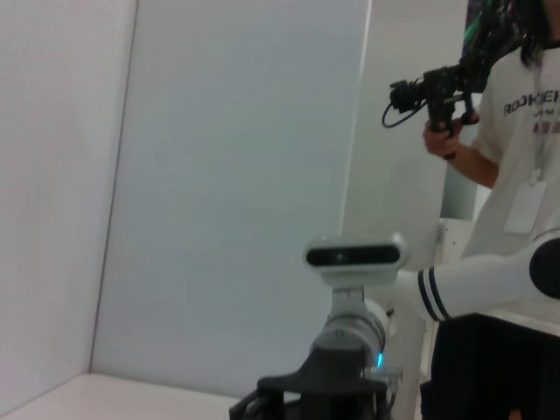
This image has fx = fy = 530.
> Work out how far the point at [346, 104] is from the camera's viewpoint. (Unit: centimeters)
Roughly 87.4 centimeters from the viewpoint.
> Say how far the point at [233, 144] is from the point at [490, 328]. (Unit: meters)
Somewhere around 0.585 meters.
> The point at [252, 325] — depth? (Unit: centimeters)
About 90.0 centimeters.
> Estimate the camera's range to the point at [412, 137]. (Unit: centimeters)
Somewhere near 190.5 centimeters.
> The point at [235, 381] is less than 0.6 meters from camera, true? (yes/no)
no
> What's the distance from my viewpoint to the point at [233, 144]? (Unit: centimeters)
Somewhere near 88.9 centimeters.
